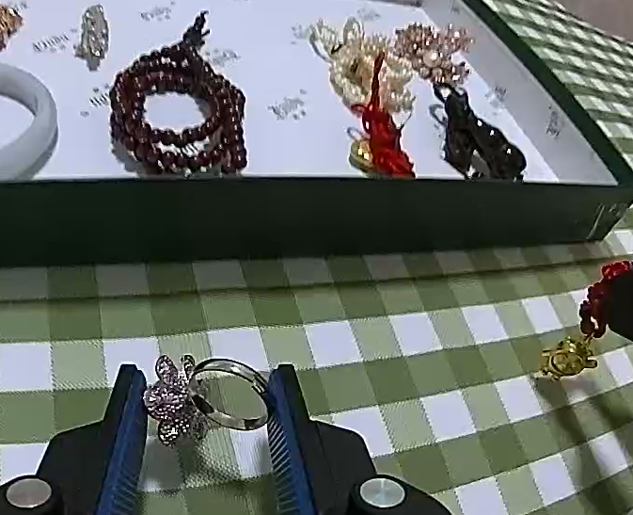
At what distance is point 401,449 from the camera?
152 mm

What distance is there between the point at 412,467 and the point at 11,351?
111 millimetres

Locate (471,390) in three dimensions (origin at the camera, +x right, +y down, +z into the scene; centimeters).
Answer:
(4.9, 4.0, 17.2)

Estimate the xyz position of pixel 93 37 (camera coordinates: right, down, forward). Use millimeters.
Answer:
(-94, -97, 226)

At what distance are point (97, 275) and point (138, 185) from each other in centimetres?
3.6

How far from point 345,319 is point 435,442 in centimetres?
4.6

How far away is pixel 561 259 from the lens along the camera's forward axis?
0.749ft

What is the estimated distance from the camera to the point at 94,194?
0.14m

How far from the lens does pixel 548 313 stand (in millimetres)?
205

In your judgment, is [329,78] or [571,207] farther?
[329,78]

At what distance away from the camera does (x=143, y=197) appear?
0.465 feet

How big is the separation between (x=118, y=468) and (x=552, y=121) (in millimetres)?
255

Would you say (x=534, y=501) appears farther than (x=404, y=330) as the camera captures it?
No

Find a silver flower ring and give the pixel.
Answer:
[199, 394]

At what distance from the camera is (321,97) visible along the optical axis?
0.812ft

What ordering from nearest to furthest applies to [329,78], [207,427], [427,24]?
[207,427]
[329,78]
[427,24]

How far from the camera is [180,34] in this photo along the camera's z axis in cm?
25.3

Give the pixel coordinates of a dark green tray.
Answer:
(171, 232)

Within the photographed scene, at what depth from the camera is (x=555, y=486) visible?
158 millimetres
